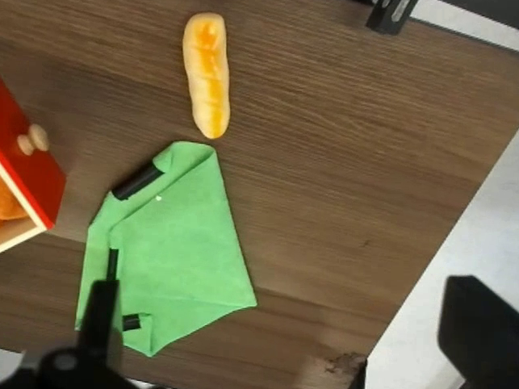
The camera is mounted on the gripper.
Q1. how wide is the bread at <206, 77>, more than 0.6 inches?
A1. yep

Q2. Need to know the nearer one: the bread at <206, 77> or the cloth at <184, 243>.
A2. the bread

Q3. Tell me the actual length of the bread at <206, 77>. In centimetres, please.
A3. 10.2 centimetres

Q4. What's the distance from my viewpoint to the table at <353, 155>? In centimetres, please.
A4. 52.2 centimetres

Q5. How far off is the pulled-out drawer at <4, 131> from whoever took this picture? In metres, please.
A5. 0.455 metres

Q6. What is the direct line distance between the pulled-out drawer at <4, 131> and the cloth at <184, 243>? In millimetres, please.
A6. 204 millimetres

